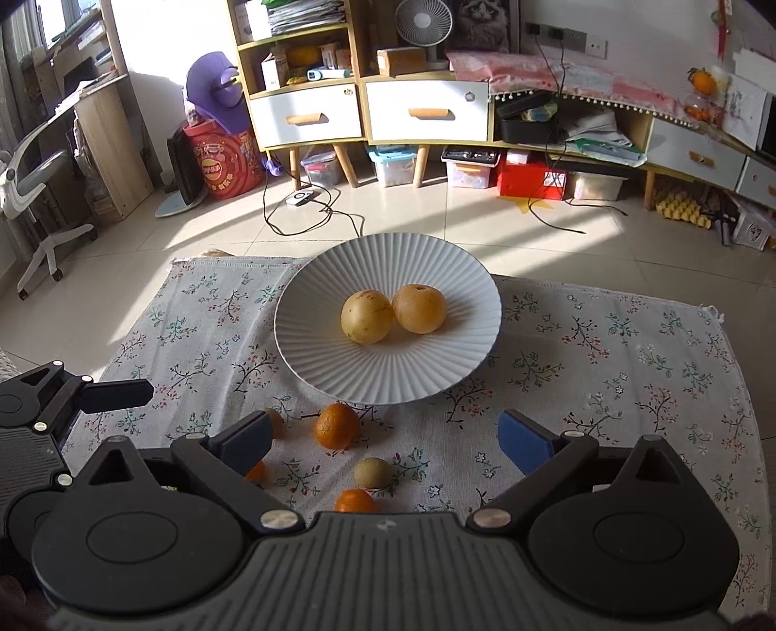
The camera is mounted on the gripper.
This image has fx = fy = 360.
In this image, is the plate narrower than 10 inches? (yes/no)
yes

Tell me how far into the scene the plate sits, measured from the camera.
about 11.9 inches

